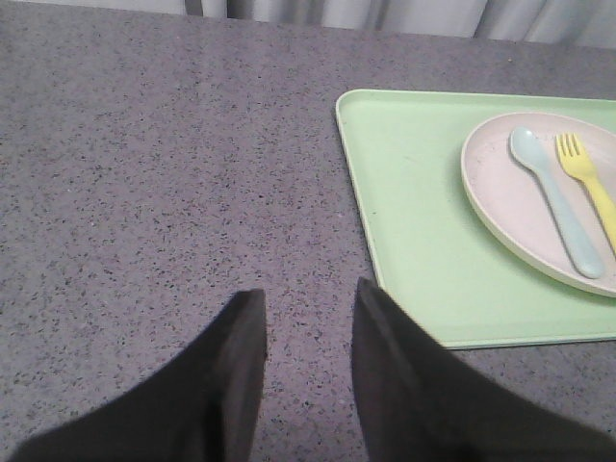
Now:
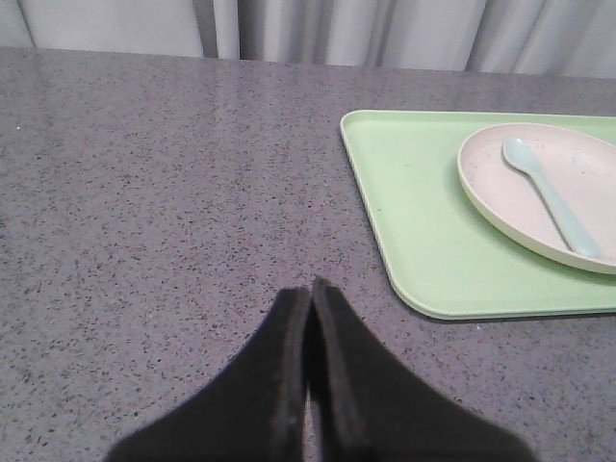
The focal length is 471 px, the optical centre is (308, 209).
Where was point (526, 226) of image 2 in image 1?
[528, 235]
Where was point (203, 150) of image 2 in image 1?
[184, 136]
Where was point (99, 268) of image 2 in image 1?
[68, 284]
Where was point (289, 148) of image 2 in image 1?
[279, 134]
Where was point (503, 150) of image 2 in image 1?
[510, 142]
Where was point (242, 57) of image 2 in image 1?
[229, 15]
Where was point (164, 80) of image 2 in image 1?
[141, 44]
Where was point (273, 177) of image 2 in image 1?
[261, 171]
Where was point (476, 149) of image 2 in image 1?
[482, 142]
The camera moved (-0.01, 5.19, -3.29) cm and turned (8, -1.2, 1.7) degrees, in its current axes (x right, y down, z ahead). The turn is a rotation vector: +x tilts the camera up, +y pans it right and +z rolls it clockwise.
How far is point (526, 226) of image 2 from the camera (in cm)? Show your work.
Same point in image 1: (528, 235)
Lens distortion: small
With the camera's turn undone = (528, 235) rotated by (-8, 1.2, -1.7) degrees = (546, 296)
Parallax in y = 296 - 226 = 70 px
Pixels from centre = 296 - 209 = 87 px
Depth = (focal length * move down - pixels from centre * move ahead) / parallax = (471 * 5.19 - 87 * (-3.29)) / 70 = (2444.49 - (-286.23)) / 70 = 2730.72 / 70 = 39.0 cm
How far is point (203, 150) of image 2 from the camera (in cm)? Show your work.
Same point in image 1: (184, 136)
Lens distortion: small
With the camera's turn undone = (184, 136) rotated by (-8, 1.2, -1.7) degrees = (195, 206)
Parallax in y = 206 - 150 = 56 px
Pixels from centre = 206 - 209 = -3 px
Depth = (focal length * move down - pixels from centre * move ahead) / parallax = (471 * 5.19 - (-3) * (-3.29)) / 56 = (2444.49 - 9.87) / 56 = 2434.62 / 56 = 43.5 cm
